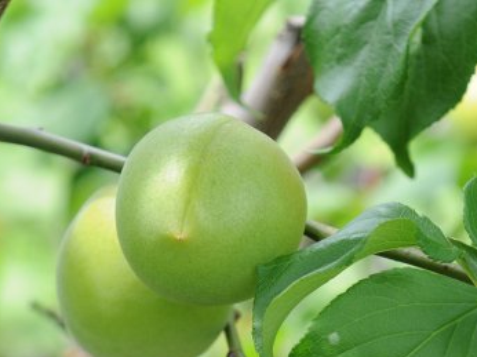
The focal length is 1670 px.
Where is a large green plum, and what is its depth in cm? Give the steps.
Location: (207, 208)
Edges: (144, 280), (269, 138)
Size in the image = sqrt((269 - 144)^2 + (280 - 138)^2) = 189 px
Physical size: about 4.2 cm
Distance = focal length * physical size / size in the image = 1670 * 4.2 / 189 = 37.1 cm
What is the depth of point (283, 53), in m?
0.504
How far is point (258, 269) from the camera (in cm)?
37.2
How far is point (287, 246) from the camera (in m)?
0.378
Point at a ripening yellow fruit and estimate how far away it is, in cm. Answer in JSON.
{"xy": [124, 302], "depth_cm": 41.9}
